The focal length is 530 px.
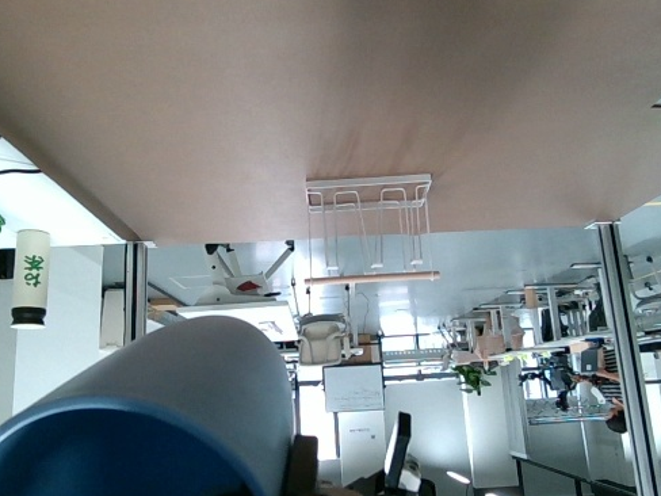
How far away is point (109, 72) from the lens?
617mm

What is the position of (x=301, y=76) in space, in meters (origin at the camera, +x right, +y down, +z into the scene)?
(-0.036, -0.209, 0.650)

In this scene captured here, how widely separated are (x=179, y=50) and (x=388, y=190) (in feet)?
1.741

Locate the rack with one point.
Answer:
(367,224)

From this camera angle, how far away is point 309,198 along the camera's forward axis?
1.050 meters

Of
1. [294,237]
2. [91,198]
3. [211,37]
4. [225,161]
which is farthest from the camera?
[294,237]

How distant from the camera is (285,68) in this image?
633 mm

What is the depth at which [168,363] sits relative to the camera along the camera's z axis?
135mm

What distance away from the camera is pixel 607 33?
606mm

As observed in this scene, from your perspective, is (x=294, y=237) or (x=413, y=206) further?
(x=294, y=237)

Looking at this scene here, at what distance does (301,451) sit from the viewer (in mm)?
143

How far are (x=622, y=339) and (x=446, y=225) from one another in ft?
1.723

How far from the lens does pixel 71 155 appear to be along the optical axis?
816 mm

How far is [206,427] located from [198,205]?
3.242ft

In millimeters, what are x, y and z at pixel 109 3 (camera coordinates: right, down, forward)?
(-214, -236, 513)

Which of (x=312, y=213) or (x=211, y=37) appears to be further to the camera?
(x=312, y=213)

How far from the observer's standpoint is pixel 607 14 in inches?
22.56

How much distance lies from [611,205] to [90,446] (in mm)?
1280
